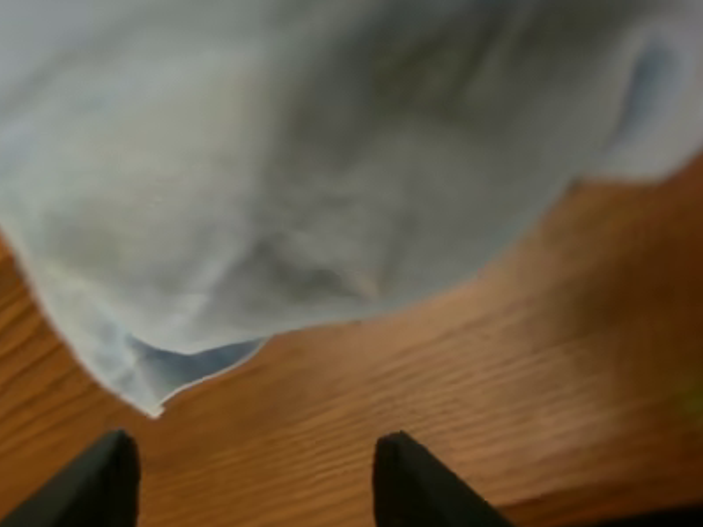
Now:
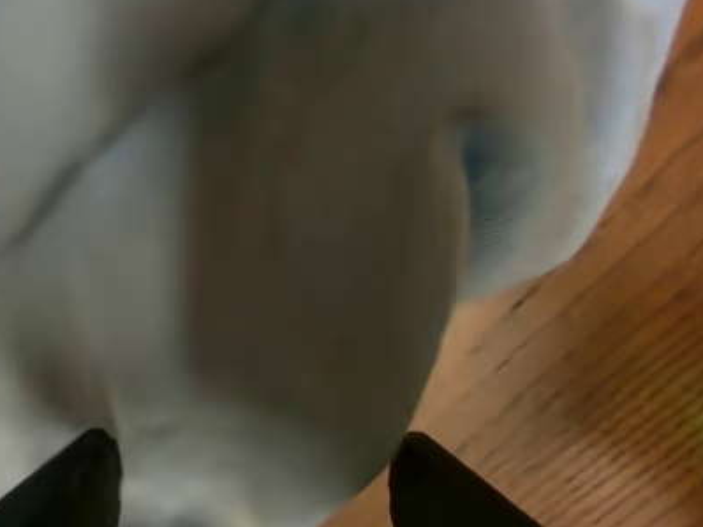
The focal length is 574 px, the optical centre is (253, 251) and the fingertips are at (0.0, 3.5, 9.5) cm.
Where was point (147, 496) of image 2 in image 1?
[304, 245]
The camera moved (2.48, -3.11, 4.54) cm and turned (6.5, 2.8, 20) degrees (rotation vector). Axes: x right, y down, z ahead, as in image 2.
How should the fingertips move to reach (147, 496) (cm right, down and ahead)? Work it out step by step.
Same point in image 1: (304, 245)
Lens distortion: small
Without the rotation = (304, 245) rotated by (-6.5, -2.8, -20) degrees = (283, 297)
Shift in y = 297 - 496 = -199 px
Pixels from centre = 297 - 251 = 46 px
Depth = (focal length · move down - pixels from centre · move ahead) / shift = (574 · (-3.11) - 46 · 4.54) / (-199) = (-1785.14 - 208.84) / (-199) = -1993.98 / (-199) = 10.0 cm
Right of the camera = (x - centre x) · depth / focal length = (147 - 253) · 10.0 / 574 = -1.8 cm
Down from the camera = (y - centre y) · depth / focal length = (496 - 251) · 10.0 / 574 = 4.3 cm
Offset = (right, down, depth) - fingertips = (-1.8, 4.3, 10.0) - (0.0, 3.5, 9.5) = (-1.8, 0.8, 0.5) cm
If I closed now, would that point be between the fingertips? maybe
